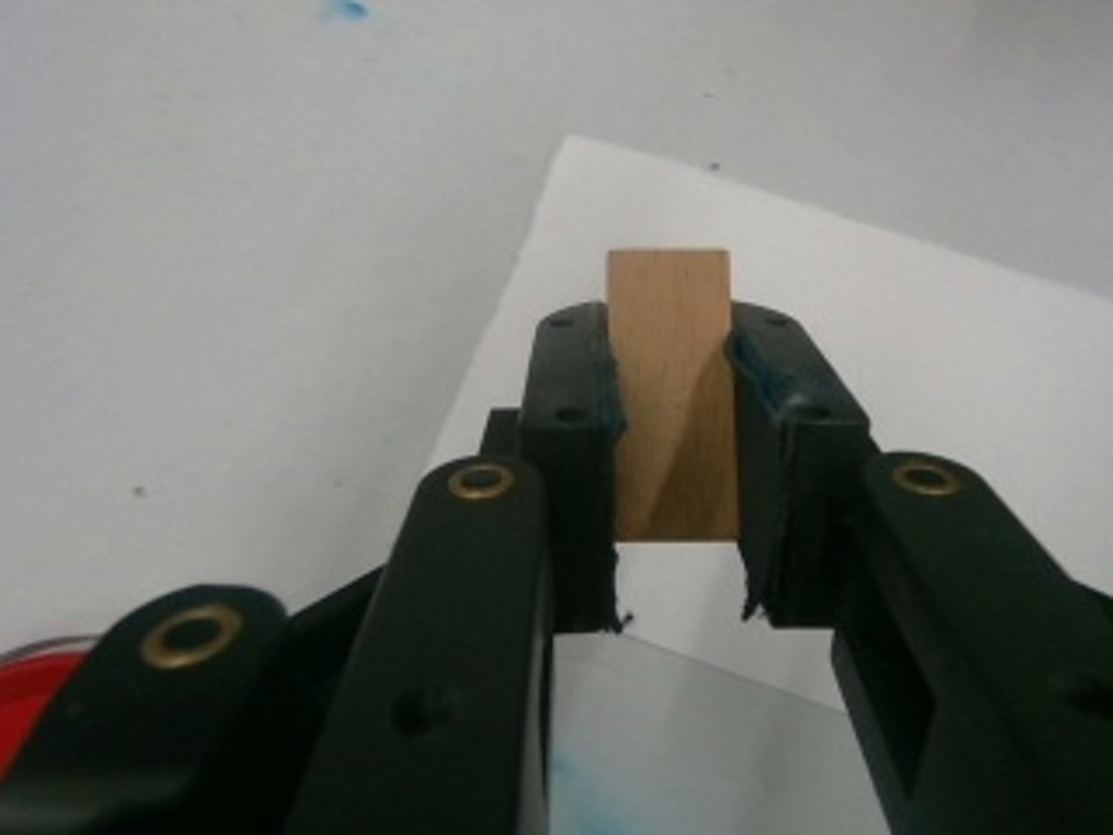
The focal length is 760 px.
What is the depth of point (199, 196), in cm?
18.3
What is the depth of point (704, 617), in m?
0.153
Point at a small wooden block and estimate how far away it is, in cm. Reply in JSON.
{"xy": [676, 332], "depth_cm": 10.2}
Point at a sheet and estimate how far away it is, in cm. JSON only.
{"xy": [968, 387], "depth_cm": 16.5}
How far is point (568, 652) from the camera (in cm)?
15.2
